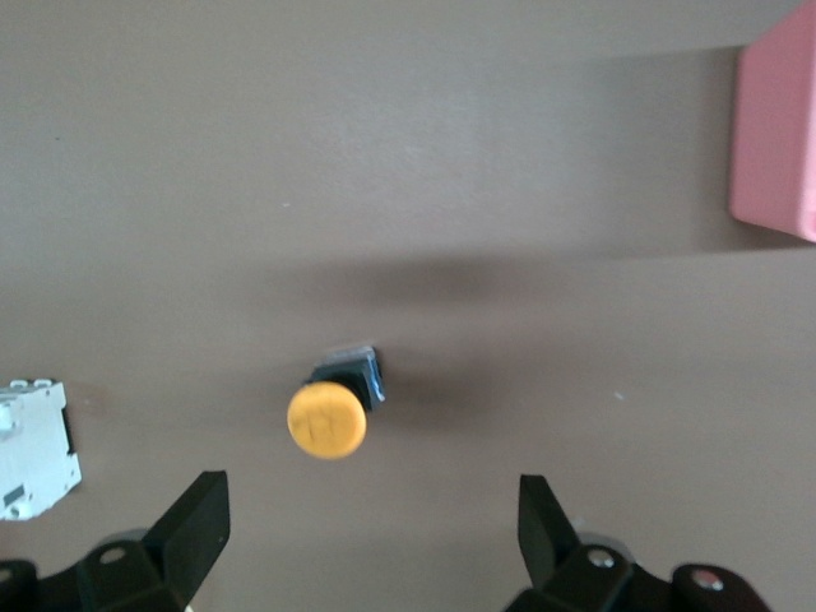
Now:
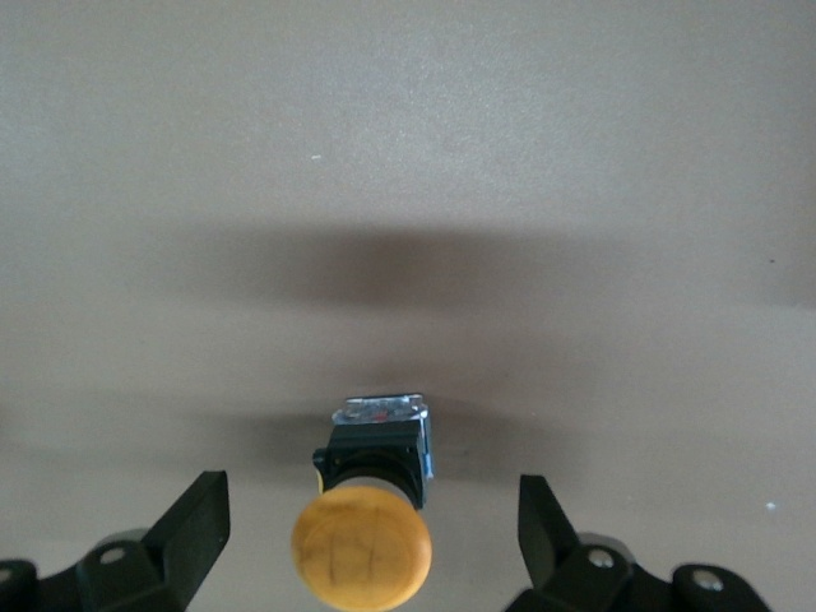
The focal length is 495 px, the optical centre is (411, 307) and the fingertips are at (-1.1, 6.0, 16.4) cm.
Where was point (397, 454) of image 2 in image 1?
[351, 377]
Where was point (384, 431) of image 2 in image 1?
[344, 365]
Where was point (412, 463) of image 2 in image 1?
[361, 381]
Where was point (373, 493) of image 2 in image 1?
[331, 388]
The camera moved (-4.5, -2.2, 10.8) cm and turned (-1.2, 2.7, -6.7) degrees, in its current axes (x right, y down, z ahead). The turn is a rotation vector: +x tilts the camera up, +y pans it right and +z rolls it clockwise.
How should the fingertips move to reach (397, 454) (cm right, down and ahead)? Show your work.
Match in image 1: (351, 377)
Lens distortion: small
Without the rotation = (351, 377) rotated by (1.2, -2.7, 6.7) degrees = (320, 358)
Shift in y = 358 − 454 = -96 px
Pixels from centre = 358 − 307 = 51 px
Depth = (focal length × move down − pixels from centre × move ahead) ÷ shift = (495 × (-2.2) − 51 × 10.8) ÷ (-96) = (-1089 − 550.8) ÷ (-96) = -1639.8 ÷ (-96) = 17.1 cm
Right of the camera = (x − centre x) × depth ÷ focal length = (397 − 411) × 17.1 ÷ 495 = -0.5 cm
Down from the camera = (y − centre y) × depth ÷ focal length = (454 − 307) × 17.1 ÷ 495 = 5.1 cm
Offset = (right, down, depth) − fingertips = (-0.5, 5.1, 17.1) − (-1.1, 6.0, 16.4) = (0.6, -0.9, 0.7) cm
Between the fingers? maybe
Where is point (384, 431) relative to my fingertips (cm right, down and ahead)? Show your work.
Match in image 1: (344, 365)
Lens distortion: small
Without the rotation = (344, 365) rotated by (1.2, -2.7, 6.7) degrees = (315, 345)
Shift in y = 345 − 431 = -86 px
Pixels from centre = 345 − 307 = 38 px
Depth = (focal length × move down − pixels from centre × move ahead) ÷ shift = (495 × (-2.2) − 38 × 10.8) ÷ (-86) = (-1089 − 410.4) ÷ (-86) = -1499.4 ÷ (-86) = 17.4 cm
Right of the camera = (x − centre x) × depth ÷ focal length = (384 − 411) × 17.4 ÷ 495 = -0.9 cm
Down from the camera = (y − centre y) × depth ÷ focal length = (431 − 307) × 17.4 ÷ 495 = 4.4 cm
Offset = (right, down, depth) − fingertips = (-0.9, 4.4, 17.4) − (-1.1, 6.0, 16.4) = (0.2, -1.6, 1.0) cm
Between the fingers? maybe
